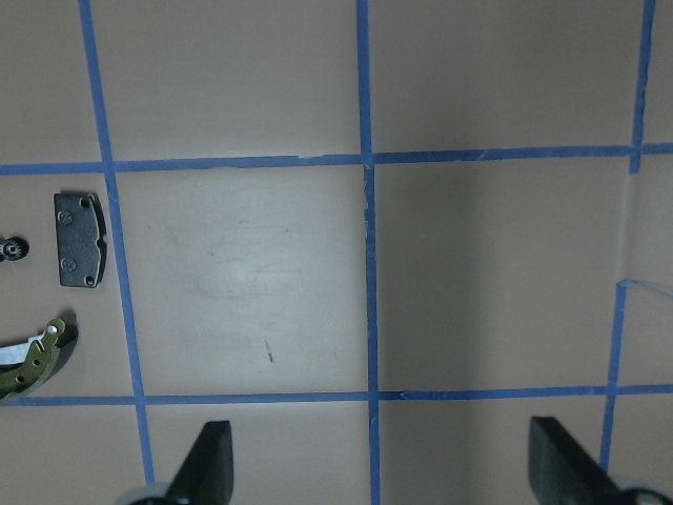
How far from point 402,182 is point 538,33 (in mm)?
171

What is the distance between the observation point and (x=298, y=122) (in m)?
0.440

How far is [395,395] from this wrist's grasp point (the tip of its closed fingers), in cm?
35.2

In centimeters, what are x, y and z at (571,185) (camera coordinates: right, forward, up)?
(21.3, 44.8, 6.3)

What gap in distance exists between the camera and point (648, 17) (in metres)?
0.415

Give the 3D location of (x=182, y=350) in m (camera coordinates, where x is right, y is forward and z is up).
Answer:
(-0.158, 0.491, -0.097)

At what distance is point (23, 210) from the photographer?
18.16 inches

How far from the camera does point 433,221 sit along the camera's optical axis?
0.458 metres

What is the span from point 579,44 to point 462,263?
0.707ft

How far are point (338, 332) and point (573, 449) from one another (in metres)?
0.368

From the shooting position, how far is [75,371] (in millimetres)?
498

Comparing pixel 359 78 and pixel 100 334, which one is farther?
pixel 100 334

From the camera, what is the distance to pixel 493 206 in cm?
45.4

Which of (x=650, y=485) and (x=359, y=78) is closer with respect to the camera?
(x=359, y=78)

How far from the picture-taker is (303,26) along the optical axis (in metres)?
0.422

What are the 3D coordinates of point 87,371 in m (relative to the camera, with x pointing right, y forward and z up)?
(-0.257, 0.498, -0.120)

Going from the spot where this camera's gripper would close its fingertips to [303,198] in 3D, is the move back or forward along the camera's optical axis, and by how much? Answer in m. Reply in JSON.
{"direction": "forward", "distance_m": 0.294}

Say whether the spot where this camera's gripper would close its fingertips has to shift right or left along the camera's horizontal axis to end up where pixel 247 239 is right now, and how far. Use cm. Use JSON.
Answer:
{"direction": "left", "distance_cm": 10.0}

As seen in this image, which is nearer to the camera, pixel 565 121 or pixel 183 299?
pixel 565 121

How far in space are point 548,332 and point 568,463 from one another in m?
0.392

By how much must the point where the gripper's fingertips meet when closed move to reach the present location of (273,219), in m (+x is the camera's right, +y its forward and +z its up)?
(-0.074, 0.300, 0.091)

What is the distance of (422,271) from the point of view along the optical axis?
46.9cm

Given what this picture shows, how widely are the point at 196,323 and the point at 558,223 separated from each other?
0.362 meters

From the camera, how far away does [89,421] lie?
51.1 centimetres

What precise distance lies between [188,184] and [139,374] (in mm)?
203
